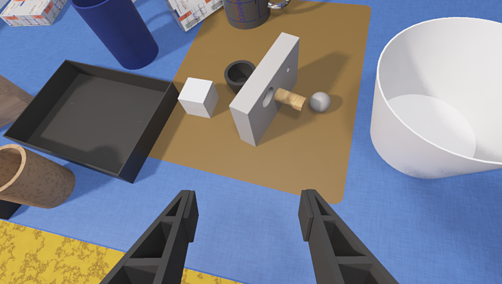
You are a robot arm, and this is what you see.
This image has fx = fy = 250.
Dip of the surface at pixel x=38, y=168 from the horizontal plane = 90°
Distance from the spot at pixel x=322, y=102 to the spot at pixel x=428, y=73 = 128 millimeters
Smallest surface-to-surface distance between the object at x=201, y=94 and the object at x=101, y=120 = 24 millimeters
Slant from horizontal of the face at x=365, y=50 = 3°
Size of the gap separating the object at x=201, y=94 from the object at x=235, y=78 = 17 millimeters
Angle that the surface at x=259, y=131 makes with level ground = 90°
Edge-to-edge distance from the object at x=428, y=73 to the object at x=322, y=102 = 51 millimeters
